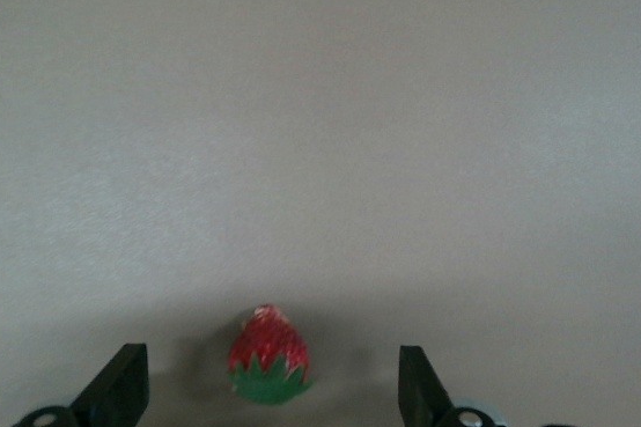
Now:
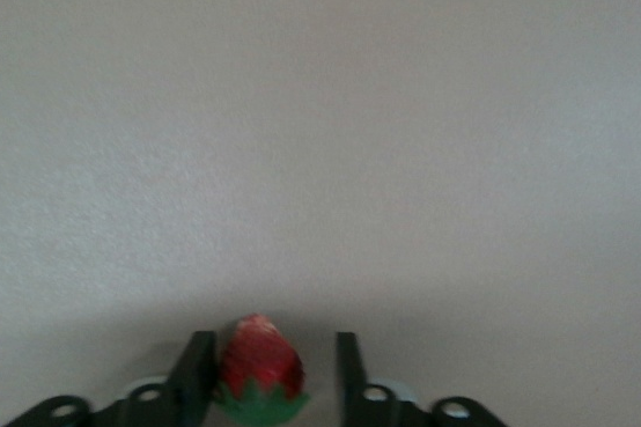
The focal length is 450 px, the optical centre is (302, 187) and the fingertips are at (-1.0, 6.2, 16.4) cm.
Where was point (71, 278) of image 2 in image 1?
[90, 271]
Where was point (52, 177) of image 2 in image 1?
[73, 180]
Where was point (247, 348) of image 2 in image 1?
[263, 332]
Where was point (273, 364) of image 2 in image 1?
[286, 347]
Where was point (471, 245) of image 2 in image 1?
[454, 243]
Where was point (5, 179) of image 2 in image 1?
[30, 182]
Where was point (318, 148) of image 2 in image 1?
[314, 153]
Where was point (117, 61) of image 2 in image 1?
[129, 73]
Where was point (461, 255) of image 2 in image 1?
[444, 252]
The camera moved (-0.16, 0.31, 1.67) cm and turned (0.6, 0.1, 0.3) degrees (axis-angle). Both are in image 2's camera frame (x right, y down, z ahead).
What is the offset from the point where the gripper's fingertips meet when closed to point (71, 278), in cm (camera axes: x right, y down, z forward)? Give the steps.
Same point in image 1: (90, 271)
Lens distortion: small
Without the rotation = (90, 271) rotated by (-0.6, -0.1, -0.3) degrees = (89, 277)
Shift in x = 89 − 71 = 18 px
Pixels from centre = 89 − 302 = -213 px
Depth = (focal length × move right − pixels from centre × move ahead) ÷ shift = (450 × (-0.16) − (-213) × 1.67) ÷ 18 = (-72 − (-355.71)) ÷ 18 = 283.71 ÷ 18 = 15.8 cm
Right of the camera = (x − centre x) × depth ÷ focal length = (71 − 302) × 15.8 ÷ 450 = -8.1 cm
Down from the camera = (y − centre y) × depth ÷ focal length = (278 − 187) × 15.8 ÷ 450 = 3.2 cm
From the fingertips = (right, down, depth) − fingertips = (-8.1, 3.2, 15.8) − (-1.0, 6.2, 16.4) = (-7.1, -3.0, -0.6) cm
Between the fingers? no
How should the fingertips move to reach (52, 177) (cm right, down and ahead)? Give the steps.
Same point in image 1: (73, 180)
Lens distortion: small
Without the rotation = (73, 180) rotated by (-0.6, -0.1, -0.3) degrees = (72, 186)
Shift in x = 72 − 52 = 20 px
Pixels from centre = 72 − 302 = -230 px
Depth = (focal length × move right − pixels from centre × move ahead) ÷ shift = (450 × (-0.16) − (-230) × 1.67) ÷ 20 = (-72 − (-384.1)) ÷ 20 = 312.1 ÷ 20 = 15.6 cm
Right of the camera = (x − centre x) × depth ÷ focal length = (52 − 302) × 15.6 ÷ 450 = -8.7 cm
Down from the camera = (y − centre y) × depth ÷ focal length = (177 − 187) × 15.6 ÷ 450 = -0.3 cm
From the fingertips = (right, down, depth) − fingertips = (-8.7, -0.3, 15.6) − (-1.0, 6.2, 16.4) = (-7.7, -6.5, -0.8) cm
Between the fingers? no
